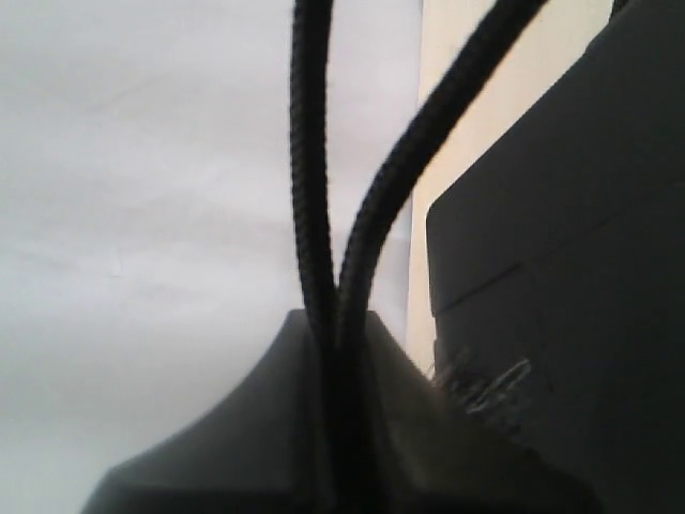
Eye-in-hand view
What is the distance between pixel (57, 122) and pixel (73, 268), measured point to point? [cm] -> 12.6
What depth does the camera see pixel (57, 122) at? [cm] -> 45.1
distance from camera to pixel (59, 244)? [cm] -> 43.4
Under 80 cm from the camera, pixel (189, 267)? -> Yes
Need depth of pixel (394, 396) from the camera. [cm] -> 7.9
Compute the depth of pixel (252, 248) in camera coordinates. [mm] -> 474
